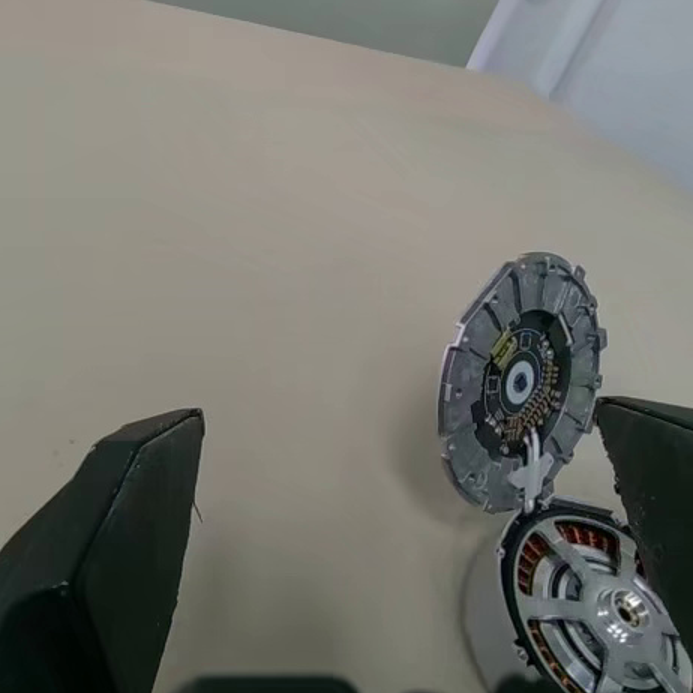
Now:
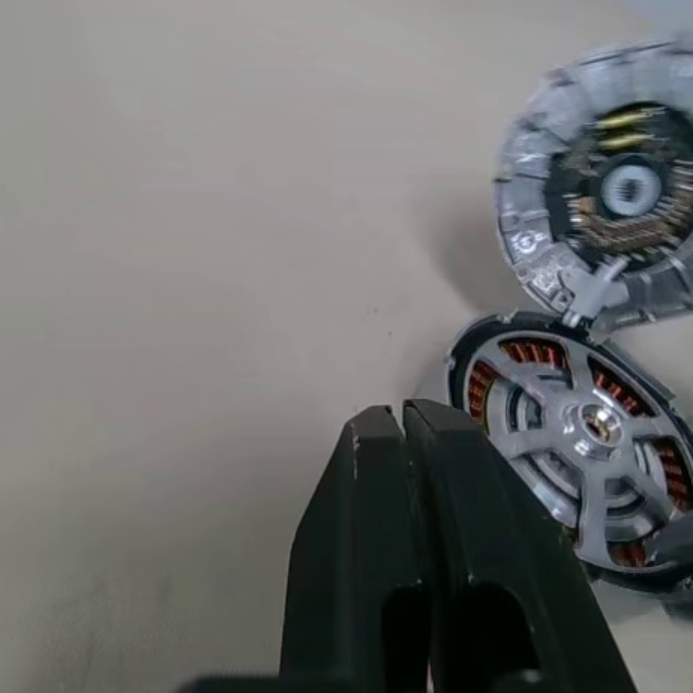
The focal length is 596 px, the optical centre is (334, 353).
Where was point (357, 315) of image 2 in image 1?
[398, 478]
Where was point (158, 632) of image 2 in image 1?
out of view
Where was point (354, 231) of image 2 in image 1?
[396, 400]
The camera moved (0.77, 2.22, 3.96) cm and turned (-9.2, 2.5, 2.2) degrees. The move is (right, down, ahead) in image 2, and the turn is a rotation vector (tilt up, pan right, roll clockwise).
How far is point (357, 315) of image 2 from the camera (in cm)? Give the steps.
Match in image 1: (398, 478)
Lens distortion: small
Corrected for the turn = (398, 478) rotated by (9.2, -2.5, -2.2) degrees = (374, 378)
Shift in y = 378 - 315 = 63 px
Pixels from centre = 378 - 353 = 25 px
Depth = (focal length * move down - pixels from centre * move ahead) / shift = (596 * 2.22 - 25 * 3.96) / 63 = (1323.12 - 99) / 63 = 1224.12 / 63 = 19.4 cm
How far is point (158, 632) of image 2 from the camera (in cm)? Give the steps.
Match in image 1: out of view, so can't triangulate
Estimated depth ≈ 11.6 cm
